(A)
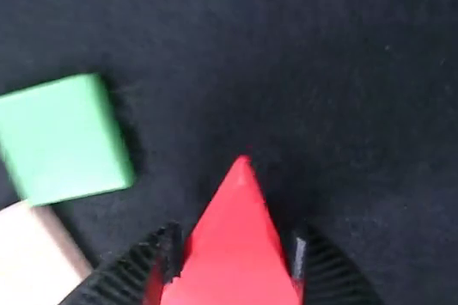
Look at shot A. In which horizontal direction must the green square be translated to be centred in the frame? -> right
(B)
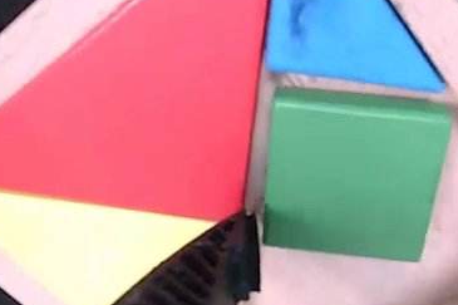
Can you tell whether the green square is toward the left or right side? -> right
